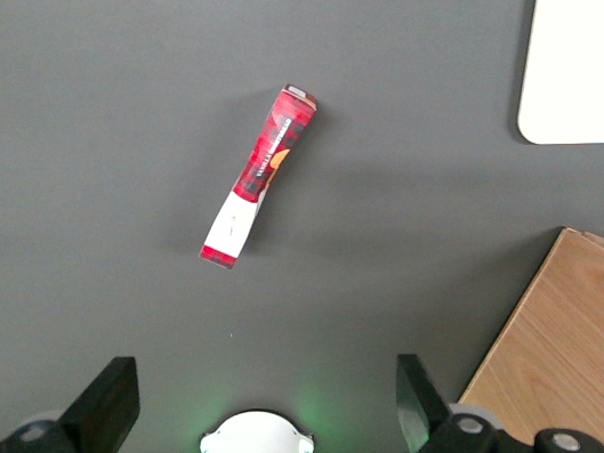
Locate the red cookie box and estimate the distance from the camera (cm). (257, 176), 47.9cm
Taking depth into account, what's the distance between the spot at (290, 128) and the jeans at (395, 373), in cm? I'd need a view that shows the jeans, and this one doesn't.
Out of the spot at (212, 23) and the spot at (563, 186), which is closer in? The spot at (212, 23)
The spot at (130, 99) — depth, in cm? 53.5cm
